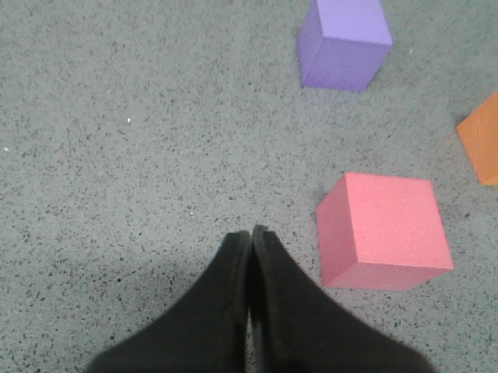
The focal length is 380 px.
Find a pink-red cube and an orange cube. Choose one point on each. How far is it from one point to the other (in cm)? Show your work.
Pink-red cube: pixel (383, 241), depth ≈ 22.4 cm
Orange cube: pixel (478, 131), depth ≈ 33.6 cm
Offset across the image ≈ 14.3 cm
Depth offset = 33.6 - 22.4 = 11.2 cm
Distance = √(offset across the image² + depth offset²) = √(14.3² + 11.2²) = 18.2 cm
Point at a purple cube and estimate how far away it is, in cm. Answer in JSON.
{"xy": [345, 42], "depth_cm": 31.2}
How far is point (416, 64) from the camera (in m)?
0.40
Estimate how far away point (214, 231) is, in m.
0.27
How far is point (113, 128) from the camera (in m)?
0.30
